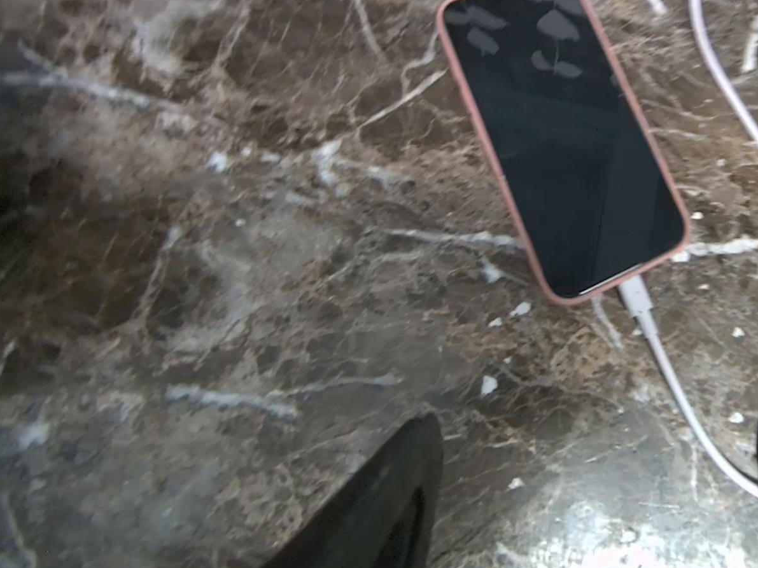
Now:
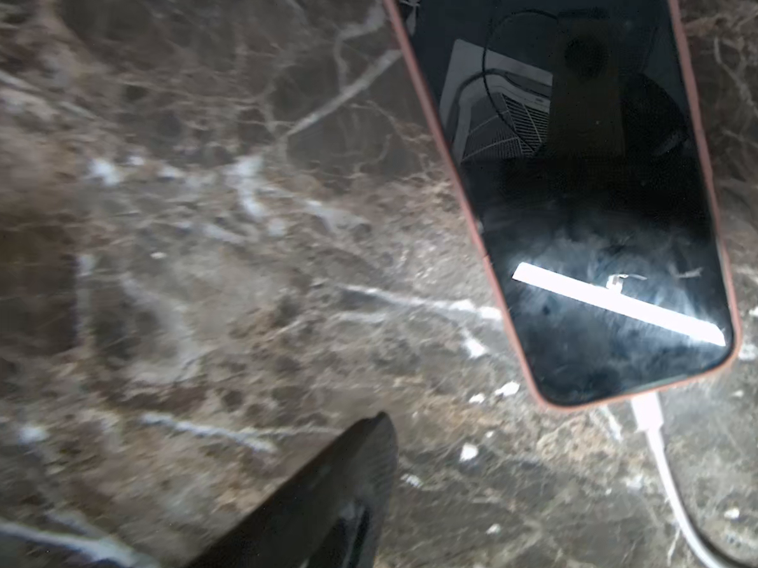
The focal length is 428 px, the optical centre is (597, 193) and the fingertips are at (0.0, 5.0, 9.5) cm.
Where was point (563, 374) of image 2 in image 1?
[567, 267]
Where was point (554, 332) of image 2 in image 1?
[556, 233]
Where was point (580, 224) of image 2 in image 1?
[564, 148]
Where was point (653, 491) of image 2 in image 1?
[660, 402]
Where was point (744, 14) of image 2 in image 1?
[637, 42]
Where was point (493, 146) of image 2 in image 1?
[505, 106]
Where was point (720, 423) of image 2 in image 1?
[698, 318]
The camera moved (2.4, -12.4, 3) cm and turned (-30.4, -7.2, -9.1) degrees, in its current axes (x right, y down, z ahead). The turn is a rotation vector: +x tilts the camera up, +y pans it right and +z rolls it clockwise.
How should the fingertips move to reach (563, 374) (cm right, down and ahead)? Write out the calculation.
In image 1: (567, 267)
Lens distortion: small
Without the rotation = (567, 267) rotated by (30.4, 7.2, 9.1) degrees = (629, 31)
Parallax in y = 31 - 374 = -343 px
Pixels from centre = 31 - 193 = -162 px
Depth = (focal length · move down - pixels from centre · move ahead) / parallax = (428 · (-12.4) - (-162) · 3) / (-343) = (-5307.2 - (-486)) / (-343) = -4821.2 / (-343) = 14.1 cm
Right of the camera ≈ -1.1 cm
Down from the camera ≈ 5.6 cm
From the fingertips = (right, down, depth) - fingertips = (-1.1, 5.6, 14.1) - (0.0, 5.0, 9.5) = (-1.1, 0.6, 4.6) cm
Between the fingers? no
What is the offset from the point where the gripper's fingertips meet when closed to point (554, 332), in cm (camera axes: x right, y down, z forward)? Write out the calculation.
In image 1: (556, 233)
Lens distortion: small
Without the rotation = (556, 233) rotated by (30.4, 7.2, 9.1) degrees = (623, -9)
Parallax in y = -9 - 332 = -341 px
Pixels from centre = -9 - 193 = -202 px
Depth = (focal length · move down - pixels from centre · move ahead) / parallax = (428 · (-12.4) - (-202) · 3) / (-341) = (-5307.2 - (-606)) / (-341) = -4701.2 / (-341) = 13.8 cm
Right of the camera ≈ -1.4 cm
Down from the camera ≈ 4.2 cm
From the fingertips = (right, down, depth) - fingertips = (-1.4, 4.2, 13.8) - (0.0, 5.0, 9.5) = (-1.4, -0.8, 4.3) cm
Between the fingers? no
